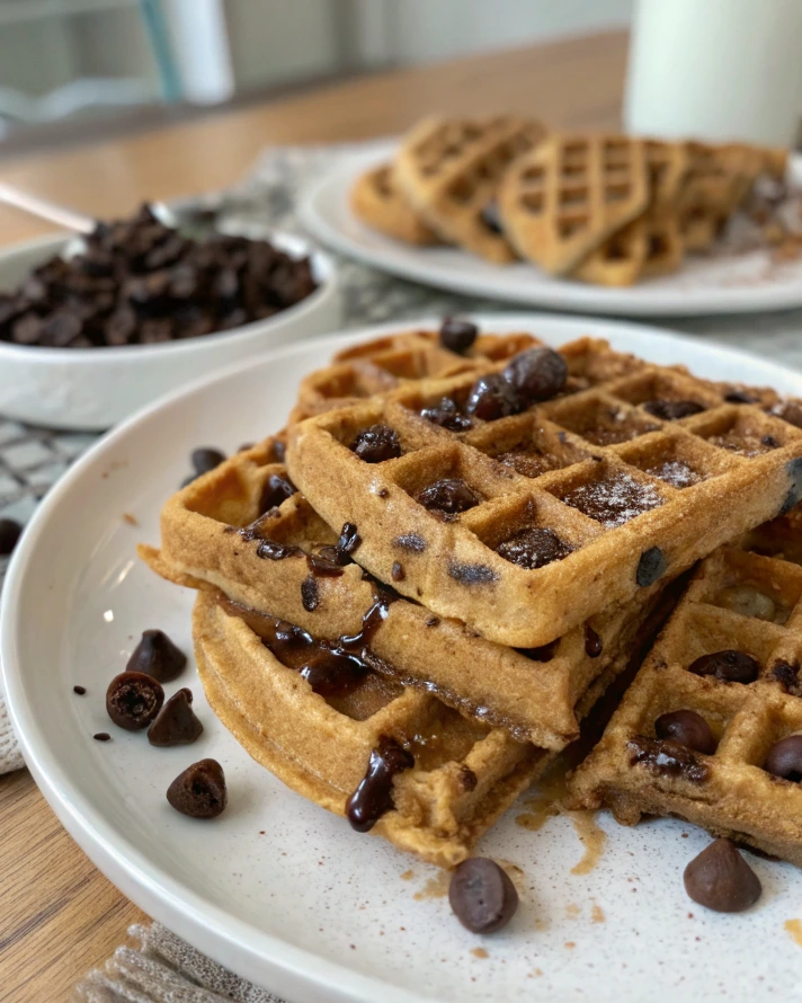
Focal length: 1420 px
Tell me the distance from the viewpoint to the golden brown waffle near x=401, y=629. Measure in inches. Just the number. 11.2
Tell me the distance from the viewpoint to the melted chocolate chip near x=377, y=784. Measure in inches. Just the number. 10.5
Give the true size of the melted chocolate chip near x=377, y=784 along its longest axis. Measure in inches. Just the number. 0.7
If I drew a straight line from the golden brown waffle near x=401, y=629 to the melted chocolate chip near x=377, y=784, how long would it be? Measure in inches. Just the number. 1.3
